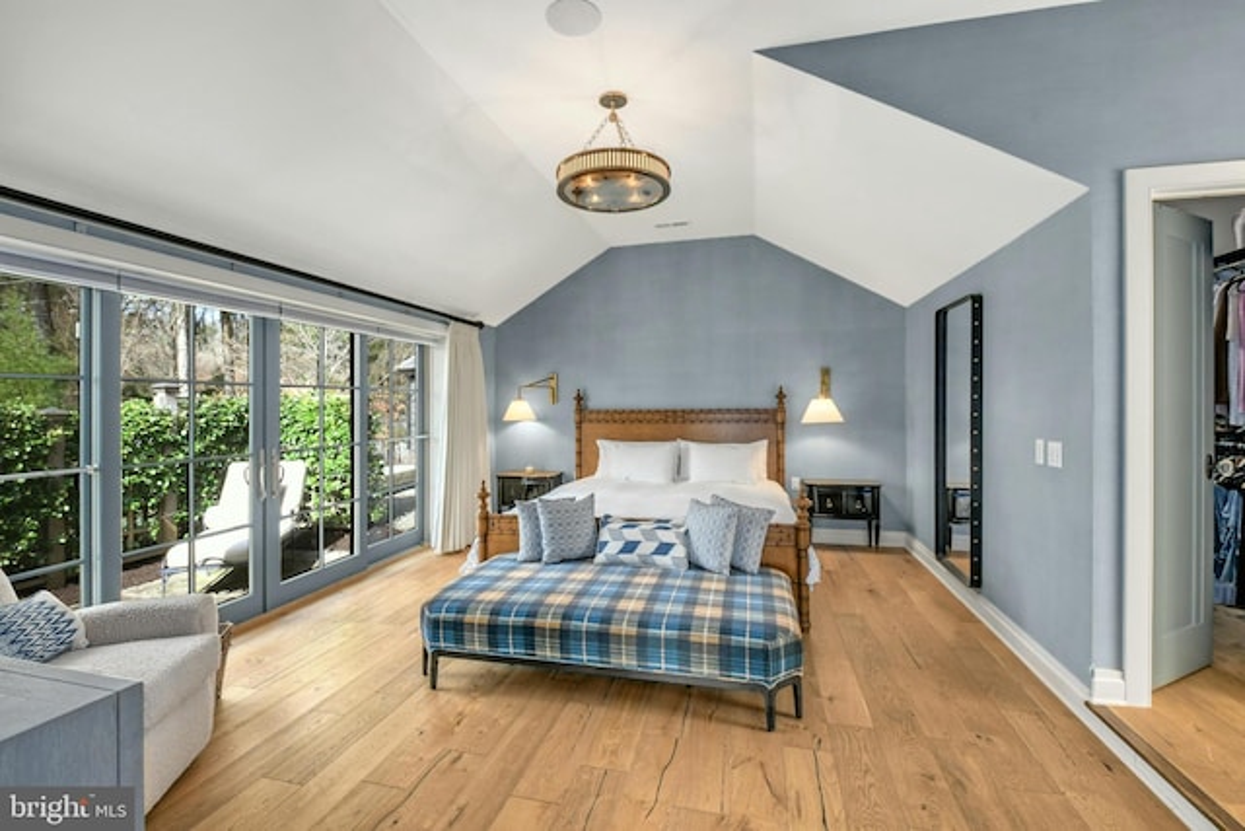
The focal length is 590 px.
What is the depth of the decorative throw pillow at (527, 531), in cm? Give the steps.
Edges: (527, 500), (530, 562)
True size ≈ 35.1 cm
Size in the image = √((530 − 527)² + (562 − 500)²) = 62 px
Depth = focal length × true size ÷ size in the image = 590 × 35.1 ÷ 62 = 334.0 cm
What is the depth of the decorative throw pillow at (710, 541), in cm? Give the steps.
Edges: (712, 502), (712, 573)
True size ≈ 37.6 cm
Size in the image = 573 − 502 = 71 px
Depth = focal length × true size ÷ size in the image = 590 × 37.6 ÷ 71 = 312.5 cm
